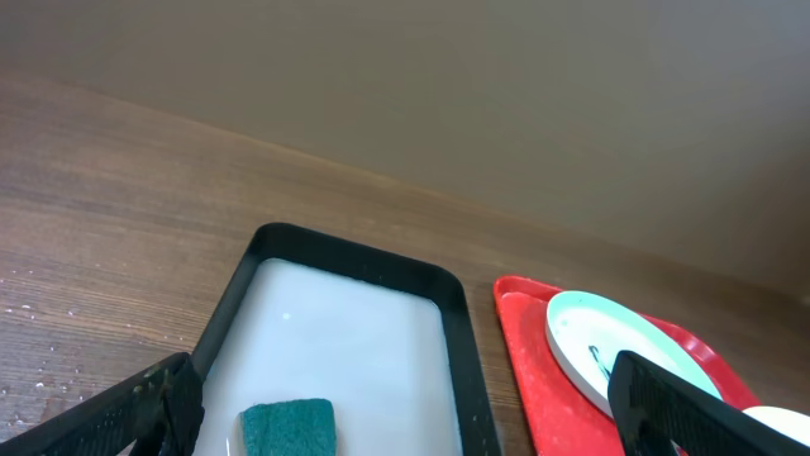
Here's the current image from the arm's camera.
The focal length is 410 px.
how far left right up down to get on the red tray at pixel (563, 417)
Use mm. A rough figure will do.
127 right, 210 down

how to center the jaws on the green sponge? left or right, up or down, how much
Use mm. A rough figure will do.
61 left, 114 down

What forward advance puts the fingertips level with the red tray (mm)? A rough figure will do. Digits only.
160

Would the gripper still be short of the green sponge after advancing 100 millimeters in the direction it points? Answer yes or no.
no

